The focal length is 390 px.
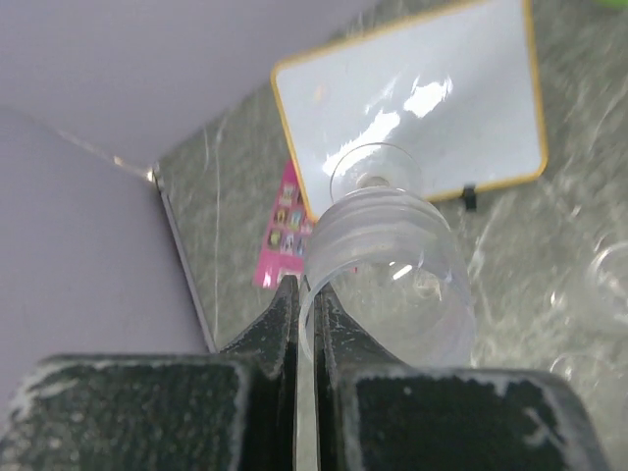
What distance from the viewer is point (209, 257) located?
0.62 meters

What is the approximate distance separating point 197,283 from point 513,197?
47.8 centimetres

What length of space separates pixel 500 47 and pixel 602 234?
0.787 feet

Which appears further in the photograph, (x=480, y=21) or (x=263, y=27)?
(x=263, y=27)

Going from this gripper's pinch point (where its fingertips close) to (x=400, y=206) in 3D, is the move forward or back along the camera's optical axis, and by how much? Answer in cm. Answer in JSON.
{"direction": "forward", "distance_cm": 2.0}

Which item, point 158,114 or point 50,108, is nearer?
point 50,108

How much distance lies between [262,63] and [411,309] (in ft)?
1.93

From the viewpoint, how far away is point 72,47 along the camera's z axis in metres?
0.49

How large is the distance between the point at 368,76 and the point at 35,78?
441mm

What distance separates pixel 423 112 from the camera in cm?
45.9

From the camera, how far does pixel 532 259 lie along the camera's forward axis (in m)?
0.45

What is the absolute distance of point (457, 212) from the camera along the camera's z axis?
0.50m

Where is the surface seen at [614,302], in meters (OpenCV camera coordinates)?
(0.328, 0.070, 0.412)

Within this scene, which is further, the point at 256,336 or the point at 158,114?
the point at 158,114

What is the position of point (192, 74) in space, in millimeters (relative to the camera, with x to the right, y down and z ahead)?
(-190, -260, 604)

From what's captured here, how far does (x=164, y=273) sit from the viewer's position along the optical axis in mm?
634

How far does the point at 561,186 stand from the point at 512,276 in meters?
0.12

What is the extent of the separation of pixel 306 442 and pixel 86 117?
0.65m

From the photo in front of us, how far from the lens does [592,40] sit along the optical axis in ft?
1.60

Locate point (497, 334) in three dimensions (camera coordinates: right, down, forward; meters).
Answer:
(0.216, 0.113, 0.447)

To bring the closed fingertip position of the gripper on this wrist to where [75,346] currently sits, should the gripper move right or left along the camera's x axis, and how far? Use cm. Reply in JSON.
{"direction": "left", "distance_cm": 26.4}

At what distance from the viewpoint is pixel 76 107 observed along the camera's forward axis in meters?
0.57

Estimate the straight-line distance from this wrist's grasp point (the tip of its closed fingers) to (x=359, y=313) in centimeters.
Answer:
3.5

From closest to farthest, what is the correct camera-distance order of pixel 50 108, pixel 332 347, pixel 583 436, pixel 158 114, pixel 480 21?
pixel 583 436 < pixel 332 347 < pixel 480 21 < pixel 50 108 < pixel 158 114

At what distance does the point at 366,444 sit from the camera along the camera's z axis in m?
0.03

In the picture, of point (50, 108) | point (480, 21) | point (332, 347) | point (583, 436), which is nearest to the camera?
point (583, 436)

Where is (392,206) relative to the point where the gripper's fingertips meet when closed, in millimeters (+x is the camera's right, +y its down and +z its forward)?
(34, -33, 19)
